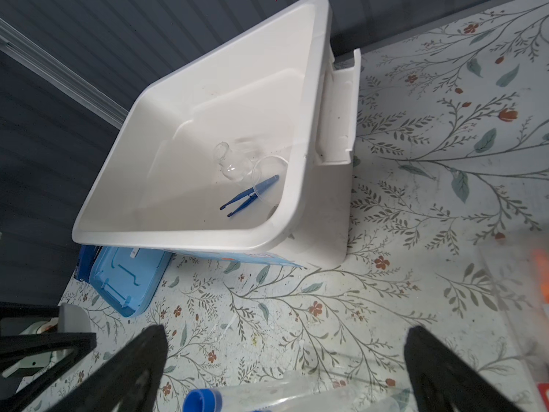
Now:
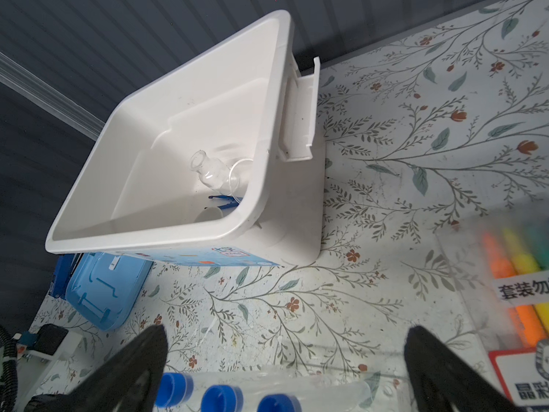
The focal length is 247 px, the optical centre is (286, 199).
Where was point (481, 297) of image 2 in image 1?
[529, 320]
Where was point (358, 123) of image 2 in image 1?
[390, 118]
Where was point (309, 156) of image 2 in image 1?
[347, 161]
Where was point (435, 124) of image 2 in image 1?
[480, 124]
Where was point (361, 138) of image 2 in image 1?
[394, 135]
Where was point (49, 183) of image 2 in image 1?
[73, 168]
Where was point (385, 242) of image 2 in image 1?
[418, 250]
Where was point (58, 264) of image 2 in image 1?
[82, 249]
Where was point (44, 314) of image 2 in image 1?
[70, 295]
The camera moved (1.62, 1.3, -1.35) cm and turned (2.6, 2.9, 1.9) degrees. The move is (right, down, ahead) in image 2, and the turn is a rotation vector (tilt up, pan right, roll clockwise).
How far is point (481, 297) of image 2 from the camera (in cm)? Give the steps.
Match in image 1: (529, 320)
Lens distortion: small, but non-square pixels can throw off triangulation
Depth ~ 21.6 cm
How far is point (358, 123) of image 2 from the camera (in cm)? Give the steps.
Match in image 1: (390, 118)
Lens distortion: small
With the camera's turn undone = (390, 118) rotated by (-2.6, -2.9, -1.9) degrees = (372, 129)
Disparity in x = 372 - 358 = 14 px
Pixels from centre = 372 - 286 = 86 px
Depth = (focal length * move right - pixels from centre * move ahead) / disparity = (247 * 1.62 - 86 * (-1.35)) / 14 = (400.14 - (-116.1)) / 14 = 516.24 / 14 = 36.9 cm
